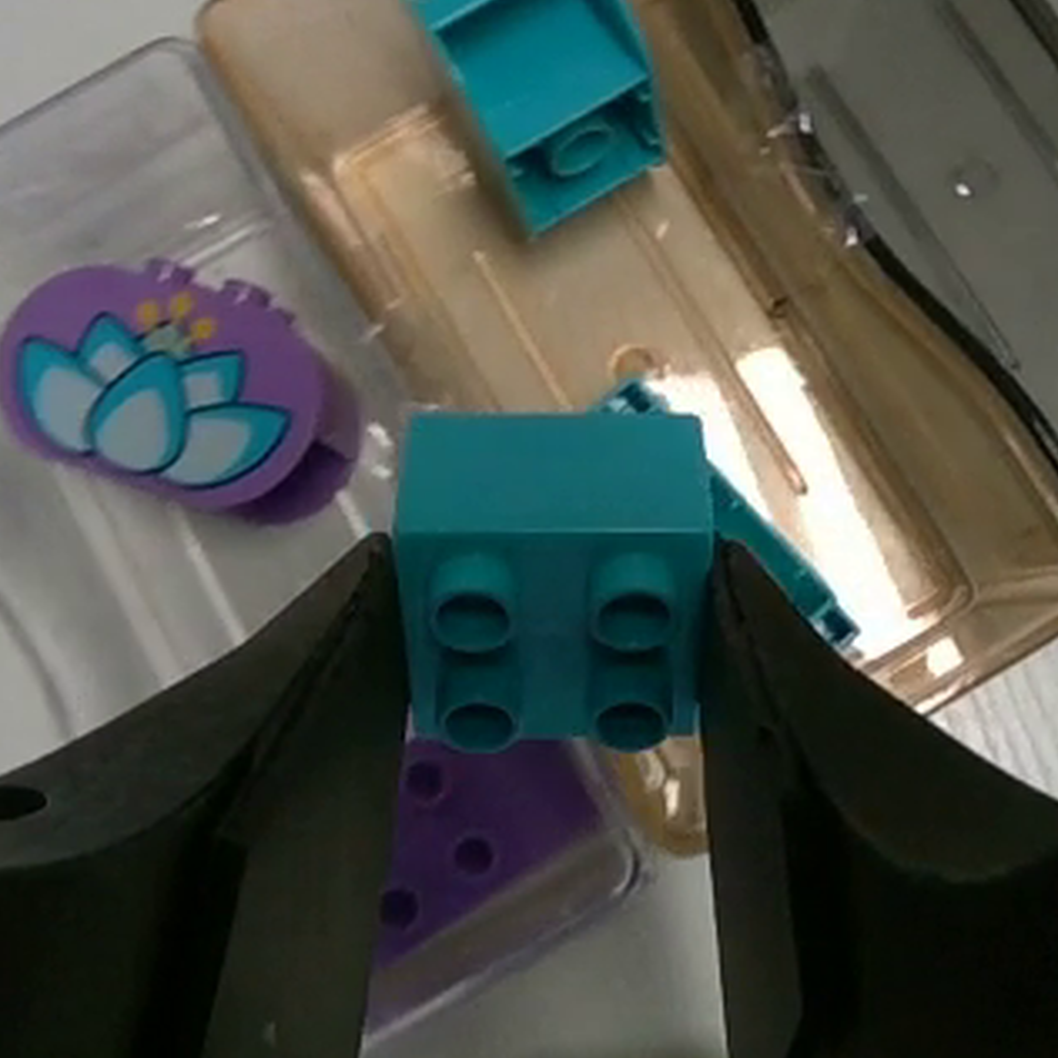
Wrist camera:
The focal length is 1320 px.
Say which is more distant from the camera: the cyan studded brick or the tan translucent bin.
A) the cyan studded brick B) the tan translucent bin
B) the tan translucent bin
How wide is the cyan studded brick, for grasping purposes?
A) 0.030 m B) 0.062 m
A) 0.030 m
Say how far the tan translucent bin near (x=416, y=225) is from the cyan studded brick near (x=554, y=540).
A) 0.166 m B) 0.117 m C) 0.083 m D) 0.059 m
A) 0.166 m
